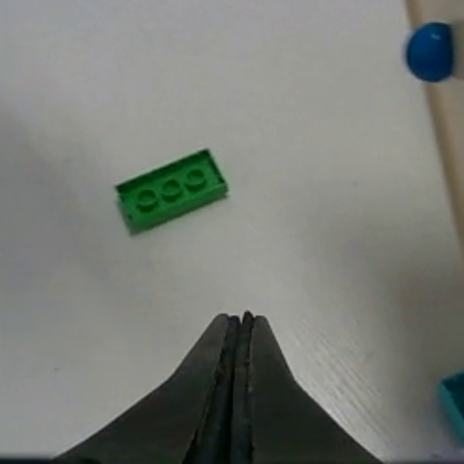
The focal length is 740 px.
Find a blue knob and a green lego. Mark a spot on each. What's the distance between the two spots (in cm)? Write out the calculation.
Blue knob: at (429, 47), depth: about 23.2 cm
Green lego: at (190, 183), depth: about 45.1 cm
Offset across the image: about 10.2 cm
Depth offset = 45.1 - 23.2 = 21.9 cm
Total distance = sqrt(offset across the image^2 + depth offset^2) = sqrt(10.2^2 + 21.9^2) = 24.2 cm
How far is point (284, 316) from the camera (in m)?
0.41
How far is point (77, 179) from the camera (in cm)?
47.5
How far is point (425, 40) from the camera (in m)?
0.23
